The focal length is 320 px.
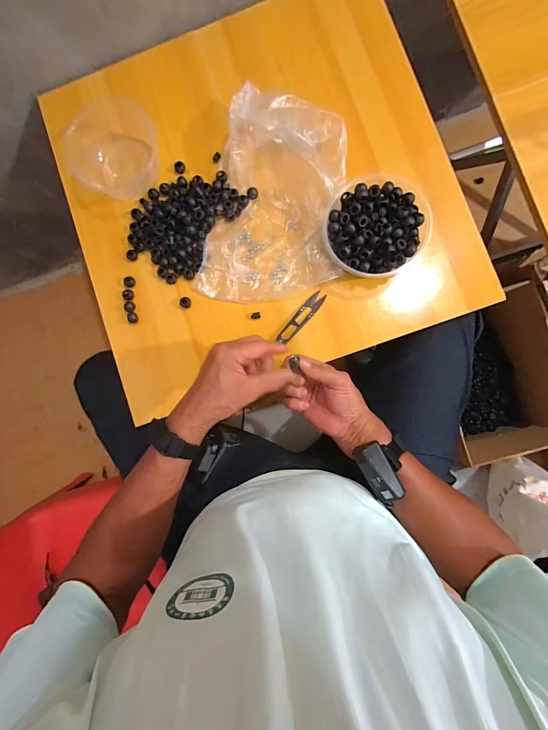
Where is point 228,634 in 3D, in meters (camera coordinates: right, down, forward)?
(-0.029, 0.175, 0.207)

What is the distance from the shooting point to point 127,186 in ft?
1.734

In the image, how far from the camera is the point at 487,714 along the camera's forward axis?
16.6 centimetres

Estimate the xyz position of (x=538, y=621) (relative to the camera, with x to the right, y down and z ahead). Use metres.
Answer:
(0.223, 0.216, 0.269)

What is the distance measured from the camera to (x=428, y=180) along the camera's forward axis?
1.572 feet

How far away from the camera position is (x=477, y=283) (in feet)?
1.552

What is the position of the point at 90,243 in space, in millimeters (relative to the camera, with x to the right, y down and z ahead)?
(-306, -202, 531)

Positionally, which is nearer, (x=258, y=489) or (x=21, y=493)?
(x=258, y=489)

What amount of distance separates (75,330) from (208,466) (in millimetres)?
1067

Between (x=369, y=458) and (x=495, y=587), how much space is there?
0.169 meters

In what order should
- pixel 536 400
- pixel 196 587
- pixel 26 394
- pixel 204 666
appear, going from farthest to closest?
pixel 26 394 > pixel 536 400 > pixel 196 587 > pixel 204 666

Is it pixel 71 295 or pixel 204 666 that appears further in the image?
pixel 71 295

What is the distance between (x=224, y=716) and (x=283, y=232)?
51.9cm

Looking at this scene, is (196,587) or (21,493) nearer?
(196,587)

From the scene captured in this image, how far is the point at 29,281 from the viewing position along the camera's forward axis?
3.571ft

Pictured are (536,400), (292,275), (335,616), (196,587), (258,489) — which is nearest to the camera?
(335,616)

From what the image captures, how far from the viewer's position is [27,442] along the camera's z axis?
1.125 m

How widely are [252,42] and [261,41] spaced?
0.015 metres

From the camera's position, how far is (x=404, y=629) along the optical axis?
20.6 cm

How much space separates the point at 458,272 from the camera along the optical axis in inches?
18.83

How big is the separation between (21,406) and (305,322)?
3.896ft

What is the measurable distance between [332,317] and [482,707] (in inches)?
16.28

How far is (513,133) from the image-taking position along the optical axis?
47.9cm
